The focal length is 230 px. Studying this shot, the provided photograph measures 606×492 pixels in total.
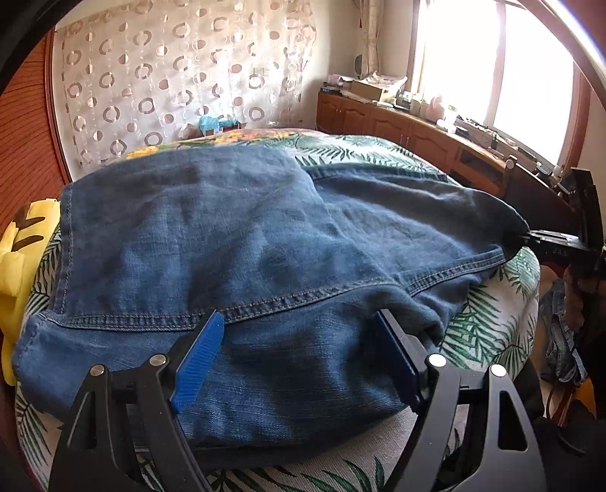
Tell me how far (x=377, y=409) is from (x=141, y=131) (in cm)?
204.3

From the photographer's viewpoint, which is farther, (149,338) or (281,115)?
(281,115)

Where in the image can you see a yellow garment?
(19, 265)

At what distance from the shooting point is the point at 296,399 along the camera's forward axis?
0.297ft

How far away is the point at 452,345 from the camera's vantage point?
0.134 meters

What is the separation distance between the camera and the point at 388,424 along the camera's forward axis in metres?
0.095

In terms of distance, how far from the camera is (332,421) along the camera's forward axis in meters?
0.084

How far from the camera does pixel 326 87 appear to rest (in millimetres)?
1708

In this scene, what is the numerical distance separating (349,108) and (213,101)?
42.46 inches

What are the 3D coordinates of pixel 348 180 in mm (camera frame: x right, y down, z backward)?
(61, -89, -268)

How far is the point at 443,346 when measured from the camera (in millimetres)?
135

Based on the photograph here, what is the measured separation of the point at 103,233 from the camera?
13.6 centimetres

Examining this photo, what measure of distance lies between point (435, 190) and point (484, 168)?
105.4 centimetres

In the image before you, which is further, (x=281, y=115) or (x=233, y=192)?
(x=281, y=115)

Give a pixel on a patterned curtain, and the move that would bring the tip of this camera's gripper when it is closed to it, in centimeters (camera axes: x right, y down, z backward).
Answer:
[171, 76], offset (-93.9, -135.5, -104.4)

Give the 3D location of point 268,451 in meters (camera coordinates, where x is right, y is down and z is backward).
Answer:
(-0.014, 0.094, -0.082)

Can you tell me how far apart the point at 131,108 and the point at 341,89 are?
168.3 cm

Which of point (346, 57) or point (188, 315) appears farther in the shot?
point (346, 57)

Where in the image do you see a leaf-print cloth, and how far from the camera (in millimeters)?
[489, 322], 147 millimeters

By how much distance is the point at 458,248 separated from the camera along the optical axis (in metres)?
0.207
